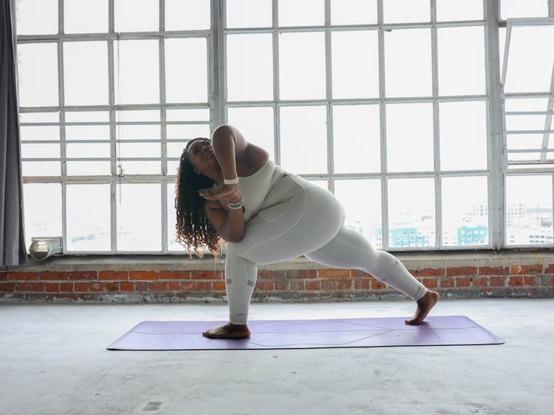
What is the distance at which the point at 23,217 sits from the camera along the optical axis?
385 centimetres

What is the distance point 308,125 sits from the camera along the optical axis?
156 inches

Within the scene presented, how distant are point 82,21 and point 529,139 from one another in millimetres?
3635

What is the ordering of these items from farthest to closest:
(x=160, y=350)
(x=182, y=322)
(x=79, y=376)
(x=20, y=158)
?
1. (x=20, y=158)
2. (x=182, y=322)
3. (x=160, y=350)
4. (x=79, y=376)

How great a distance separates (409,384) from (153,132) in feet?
9.38

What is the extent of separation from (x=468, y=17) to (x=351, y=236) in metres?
2.31

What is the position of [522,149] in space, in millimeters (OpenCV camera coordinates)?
(1889, -446, 3887)

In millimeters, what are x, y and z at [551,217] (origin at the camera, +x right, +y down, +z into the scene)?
(2130, 76, 3915)

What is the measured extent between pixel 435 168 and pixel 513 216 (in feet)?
2.34

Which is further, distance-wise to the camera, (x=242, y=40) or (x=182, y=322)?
(x=242, y=40)

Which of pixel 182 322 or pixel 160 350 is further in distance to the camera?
pixel 182 322

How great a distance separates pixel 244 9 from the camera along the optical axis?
156 inches

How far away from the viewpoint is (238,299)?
8.65 feet

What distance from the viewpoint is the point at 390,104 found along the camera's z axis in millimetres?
3944

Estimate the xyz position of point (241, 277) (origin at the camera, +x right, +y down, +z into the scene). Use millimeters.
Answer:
(-185, 359, 2606)

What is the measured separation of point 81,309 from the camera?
3616 mm

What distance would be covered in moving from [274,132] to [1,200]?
208 cm

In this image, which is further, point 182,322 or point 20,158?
point 20,158

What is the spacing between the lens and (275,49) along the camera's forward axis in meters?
3.95

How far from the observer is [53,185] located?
4053 millimetres

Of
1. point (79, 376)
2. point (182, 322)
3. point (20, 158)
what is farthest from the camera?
point (20, 158)

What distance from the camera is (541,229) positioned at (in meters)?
3.93

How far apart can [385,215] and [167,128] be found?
1.85m
